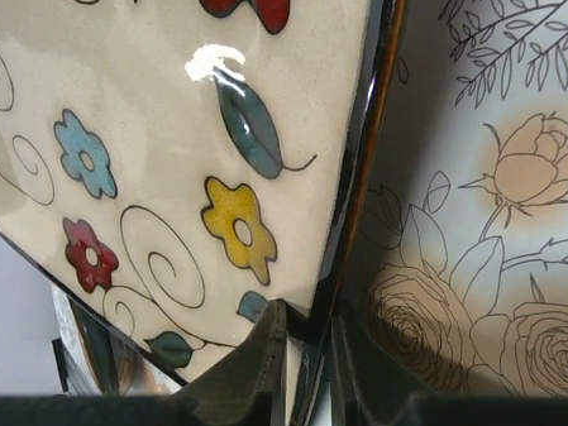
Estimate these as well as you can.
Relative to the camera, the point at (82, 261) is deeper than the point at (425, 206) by 110 mm.
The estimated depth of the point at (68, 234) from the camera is 224 mm.
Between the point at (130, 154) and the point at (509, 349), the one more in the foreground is the point at (509, 349).
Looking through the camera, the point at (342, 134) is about 100 mm away.
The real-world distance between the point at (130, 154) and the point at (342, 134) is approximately 88 mm.
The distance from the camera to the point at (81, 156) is 185 mm.
